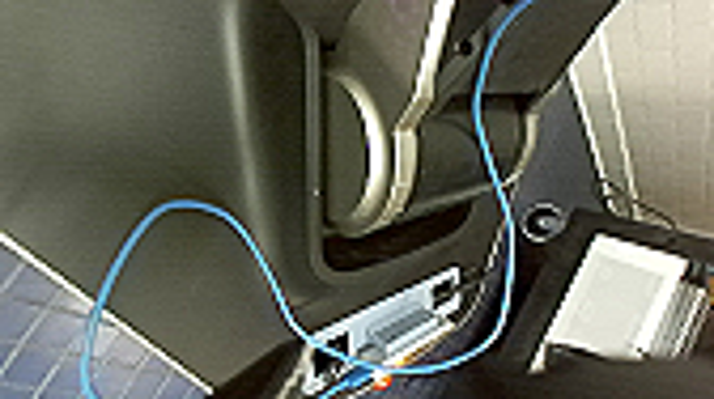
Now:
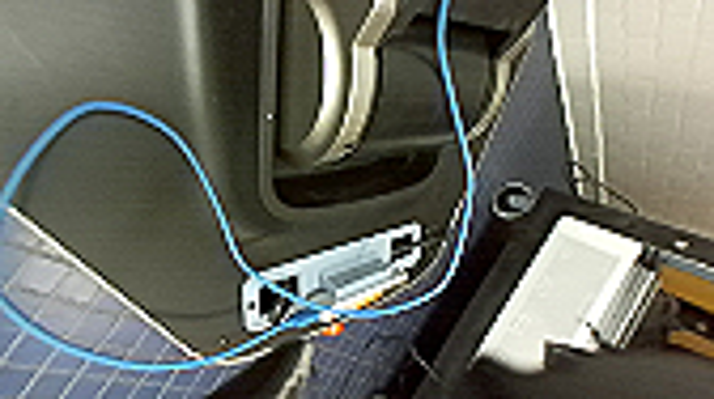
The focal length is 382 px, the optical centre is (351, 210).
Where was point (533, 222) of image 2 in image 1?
[567, 244]
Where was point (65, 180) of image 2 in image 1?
[140, 273]
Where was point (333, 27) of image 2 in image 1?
[376, 114]
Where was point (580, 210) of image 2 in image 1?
[615, 228]
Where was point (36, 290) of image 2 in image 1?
[91, 355]
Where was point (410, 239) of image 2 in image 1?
[448, 285]
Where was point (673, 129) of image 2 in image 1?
[702, 136]
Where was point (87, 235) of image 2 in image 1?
[158, 320]
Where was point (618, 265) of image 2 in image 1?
[663, 282]
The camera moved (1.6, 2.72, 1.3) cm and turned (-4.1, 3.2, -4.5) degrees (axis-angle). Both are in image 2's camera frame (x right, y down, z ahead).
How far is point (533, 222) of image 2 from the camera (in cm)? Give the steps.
In image 1: (567, 244)
Lens distortion: small
With the camera's turn undone = (567, 244) rotated by (4.1, -3.2, 4.5) degrees = (537, 231)
Shift in y = 231 − 222 = 9 px, too small to triangulate
Depth ≈ 114.8 cm
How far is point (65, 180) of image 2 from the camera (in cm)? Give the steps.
In image 1: (140, 273)
Lens distortion: small
With the camera's turn undone = (140, 273) rotated by (4.1, -3.2, 4.5) degrees = (110, 229)
Shift in y = 229 − 180 = 49 px
Pixels from centre = 229 − 210 = 19 px
Depth = (focal length × move down − pixels from centre × move ahead) ÷ shift = (382 × 2.72 − 19 × 1.3) ÷ 49 = (1039.04 − 24.7) ÷ 49 = 1014.34 ÷ 49 = 20.7 cm
